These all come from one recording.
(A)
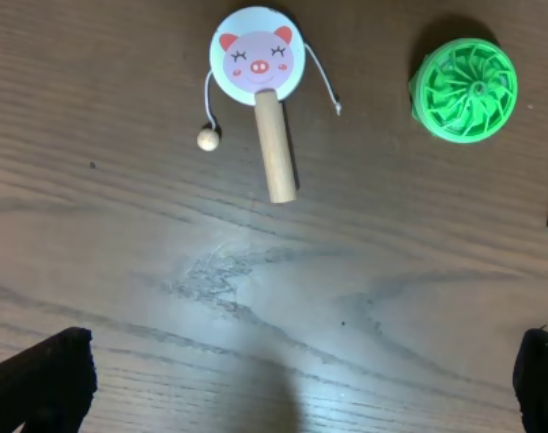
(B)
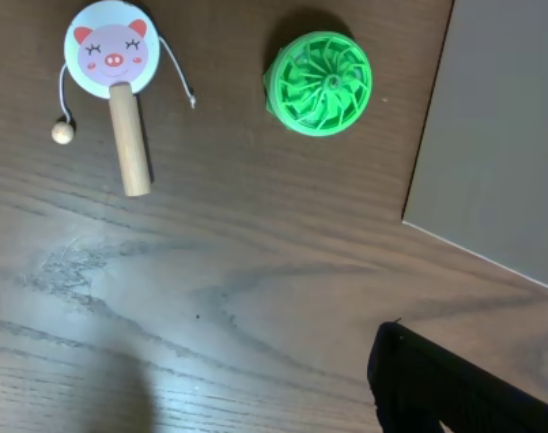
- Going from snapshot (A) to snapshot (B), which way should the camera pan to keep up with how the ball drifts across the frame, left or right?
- left
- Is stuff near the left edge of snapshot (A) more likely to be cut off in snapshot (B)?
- yes
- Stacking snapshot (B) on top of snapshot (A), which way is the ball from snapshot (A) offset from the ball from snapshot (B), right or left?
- right
